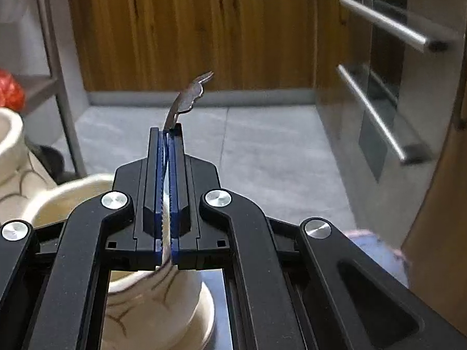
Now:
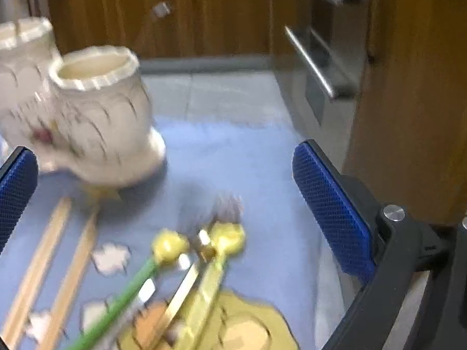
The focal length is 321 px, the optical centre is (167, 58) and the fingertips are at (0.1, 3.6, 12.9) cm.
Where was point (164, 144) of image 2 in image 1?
[212, 304]
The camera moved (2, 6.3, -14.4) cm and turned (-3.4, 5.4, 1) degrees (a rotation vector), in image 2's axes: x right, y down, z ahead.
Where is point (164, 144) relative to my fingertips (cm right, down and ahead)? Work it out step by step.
Match in image 1: (212, 304)
Lens distortion: too large to triangulate
Depth: about 31.6 cm
Right of the camera = (x - centre x) * depth / focal length = (164 - 167) * 31.6 / 321 = -0.3 cm
Down from the camera = (y - centre y) * depth / focal length = (144 - 58) * 31.6 / 321 = 8.5 cm
From the fingertips = (right, down, depth) - fingertips = (-0.3, 8.5, 31.6) - (0.1, 3.6, 12.9) = (-0.4, 4.9, 18.7) cm
Would closing now pinch that exact spot? no
